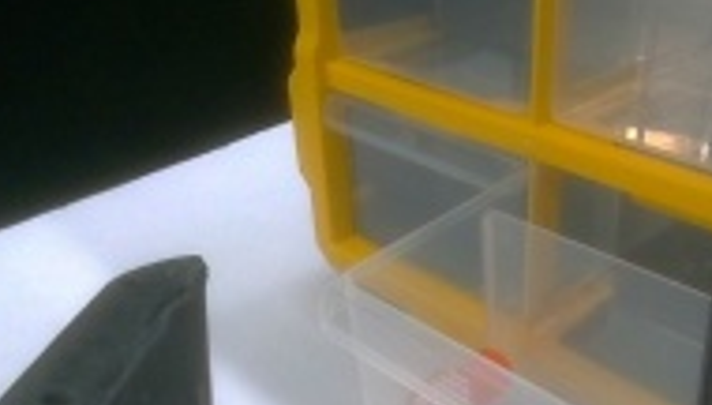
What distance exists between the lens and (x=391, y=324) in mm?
234

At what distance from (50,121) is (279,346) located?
0.249 metres

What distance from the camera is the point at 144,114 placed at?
1.900ft

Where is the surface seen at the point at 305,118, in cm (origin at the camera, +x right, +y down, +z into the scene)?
(-2.4, -4.1, 40.5)

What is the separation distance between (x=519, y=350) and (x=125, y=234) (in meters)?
0.290

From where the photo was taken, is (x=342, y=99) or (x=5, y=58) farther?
(x=5, y=58)

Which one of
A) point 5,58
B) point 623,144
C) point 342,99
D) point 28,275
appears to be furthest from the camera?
point 5,58

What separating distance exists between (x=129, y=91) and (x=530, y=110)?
0.344 m

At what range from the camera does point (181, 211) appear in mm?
524

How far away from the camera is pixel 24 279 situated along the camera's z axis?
0.469 meters

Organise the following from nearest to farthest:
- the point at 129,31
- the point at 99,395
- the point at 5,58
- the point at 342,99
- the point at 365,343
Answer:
the point at 99,395, the point at 365,343, the point at 342,99, the point at 5,58, the point at 129,31

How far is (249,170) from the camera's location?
1.879 feet

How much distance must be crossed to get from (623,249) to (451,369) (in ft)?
0.363

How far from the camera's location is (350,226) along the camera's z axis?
0.428 meters

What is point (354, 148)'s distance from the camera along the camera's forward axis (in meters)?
0.406

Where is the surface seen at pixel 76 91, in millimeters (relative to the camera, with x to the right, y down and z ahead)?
(-182, -72, 545)

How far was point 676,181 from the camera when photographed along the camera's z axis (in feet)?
0.863

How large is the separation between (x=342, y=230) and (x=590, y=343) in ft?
0.582

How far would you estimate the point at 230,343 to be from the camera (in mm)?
399

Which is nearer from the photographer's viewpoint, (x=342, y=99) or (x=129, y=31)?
(x=342, y=99)

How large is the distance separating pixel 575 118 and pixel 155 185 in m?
0.346

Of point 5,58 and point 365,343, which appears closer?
point 365,343

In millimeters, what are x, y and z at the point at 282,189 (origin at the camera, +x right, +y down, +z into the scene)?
(-48, -8, 542)
